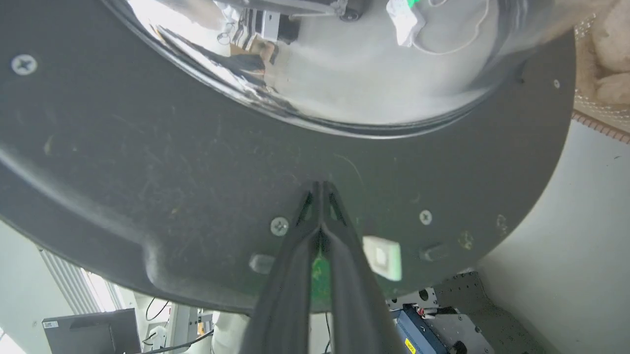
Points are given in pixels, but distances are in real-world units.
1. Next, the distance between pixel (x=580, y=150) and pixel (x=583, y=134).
About 2.5cm.
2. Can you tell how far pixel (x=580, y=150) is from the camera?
About 37.4cm.
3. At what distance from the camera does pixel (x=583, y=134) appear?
About 37.0cm.
